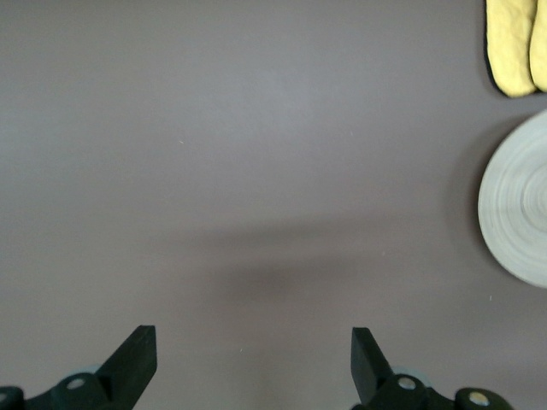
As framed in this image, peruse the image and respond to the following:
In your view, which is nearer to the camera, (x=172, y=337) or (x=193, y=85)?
(x=193, y=85)

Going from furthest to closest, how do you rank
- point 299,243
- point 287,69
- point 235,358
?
point 235,358 > point 299,243 > point 287,69

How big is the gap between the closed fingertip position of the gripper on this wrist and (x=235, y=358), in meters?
0.50

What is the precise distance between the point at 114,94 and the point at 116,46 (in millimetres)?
74

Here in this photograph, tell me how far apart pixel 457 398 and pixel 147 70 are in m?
0.57

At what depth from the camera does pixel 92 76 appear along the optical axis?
1.741 ft

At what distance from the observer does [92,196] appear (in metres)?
0.56

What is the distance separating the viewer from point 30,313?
1.972ft

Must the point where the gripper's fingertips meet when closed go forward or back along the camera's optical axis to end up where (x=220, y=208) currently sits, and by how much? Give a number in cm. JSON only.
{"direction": "forward", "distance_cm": 39.0}

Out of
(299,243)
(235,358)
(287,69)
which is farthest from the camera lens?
(235,358)

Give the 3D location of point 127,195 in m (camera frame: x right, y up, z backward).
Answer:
(-0.253, 0.023, -0.562)

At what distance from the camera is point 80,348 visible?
610 mm

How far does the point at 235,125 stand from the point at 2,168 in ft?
1.32

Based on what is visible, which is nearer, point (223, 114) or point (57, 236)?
point (223, 114)

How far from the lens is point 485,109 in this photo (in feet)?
1.74

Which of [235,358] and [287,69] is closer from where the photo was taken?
[287,69]

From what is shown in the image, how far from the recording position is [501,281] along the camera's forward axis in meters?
0.58

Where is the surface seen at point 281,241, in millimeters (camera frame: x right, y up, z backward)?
(9, -55, -566)

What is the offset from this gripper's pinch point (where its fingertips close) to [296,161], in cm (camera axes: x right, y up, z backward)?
(4.3, 14.0, -37.6)

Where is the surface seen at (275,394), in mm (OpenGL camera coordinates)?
(-1, -349, -619)

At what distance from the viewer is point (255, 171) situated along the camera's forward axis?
1.781 ft

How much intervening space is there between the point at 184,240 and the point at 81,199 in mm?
189

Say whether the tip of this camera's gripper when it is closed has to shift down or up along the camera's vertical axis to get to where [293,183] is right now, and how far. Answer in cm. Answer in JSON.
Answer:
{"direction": "up", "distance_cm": 10.5}

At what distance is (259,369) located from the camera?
2.004 ft

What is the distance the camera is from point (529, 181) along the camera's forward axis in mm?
534

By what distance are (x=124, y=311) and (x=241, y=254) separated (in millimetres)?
242

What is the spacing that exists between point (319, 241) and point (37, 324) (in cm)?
53.8
